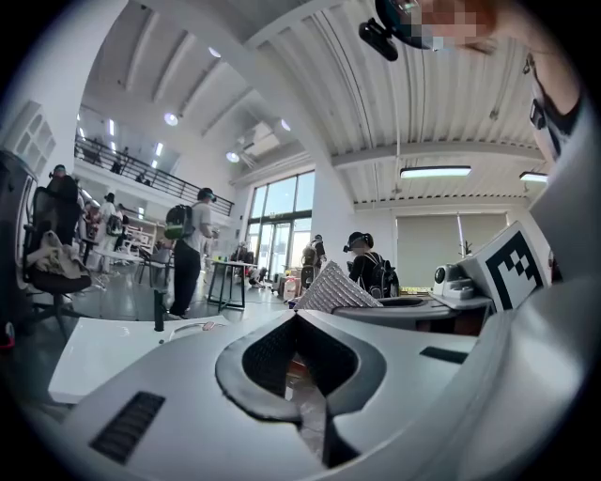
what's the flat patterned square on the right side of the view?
It's a black-and-white fiducial tag.
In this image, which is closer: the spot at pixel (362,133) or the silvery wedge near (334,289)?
silvery wedge near (334,289)
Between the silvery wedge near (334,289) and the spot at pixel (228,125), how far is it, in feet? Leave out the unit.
22.3
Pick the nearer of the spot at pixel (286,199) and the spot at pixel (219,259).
spot at pixel (219,259)
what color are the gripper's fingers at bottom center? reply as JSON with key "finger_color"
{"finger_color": "black"}
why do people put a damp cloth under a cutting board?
It keeps the board from sliding around while they chop.
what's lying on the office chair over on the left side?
a bundled piece of pale cloth
